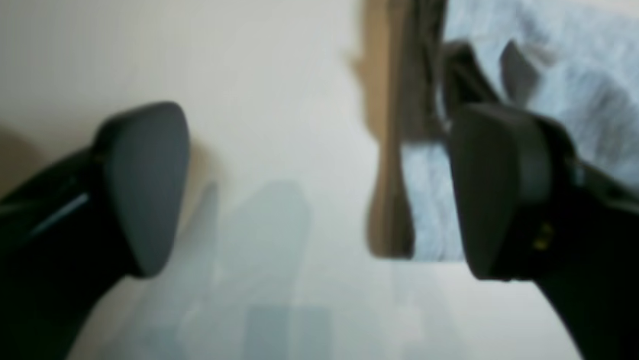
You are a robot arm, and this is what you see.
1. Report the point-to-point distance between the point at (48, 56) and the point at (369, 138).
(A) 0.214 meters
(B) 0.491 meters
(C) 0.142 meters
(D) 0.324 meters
(C)
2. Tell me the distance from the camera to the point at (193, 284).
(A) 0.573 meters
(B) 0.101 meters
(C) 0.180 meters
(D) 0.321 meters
(C)
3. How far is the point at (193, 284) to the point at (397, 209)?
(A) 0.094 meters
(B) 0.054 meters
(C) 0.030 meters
(A)
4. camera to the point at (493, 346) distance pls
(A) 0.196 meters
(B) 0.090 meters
(A)
